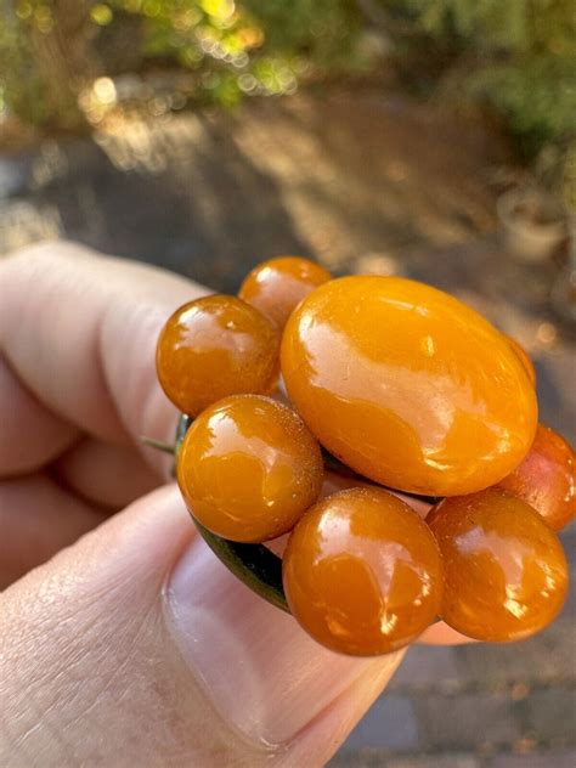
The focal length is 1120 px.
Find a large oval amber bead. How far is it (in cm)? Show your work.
Pixel: (407, 385)
Edge pixels: (291, 317), (524, 453)
Apparent size = √((524 − 291)² + (453 − 317)²) = 270 px
Actual size ≈ 2.1 cm
Distance = focal length × actual size / apparent size = 1120 × 2.1 / 270 = 8.7 cm
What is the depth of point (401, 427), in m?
0.086
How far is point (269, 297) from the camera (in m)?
0.102
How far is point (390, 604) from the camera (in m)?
0.084
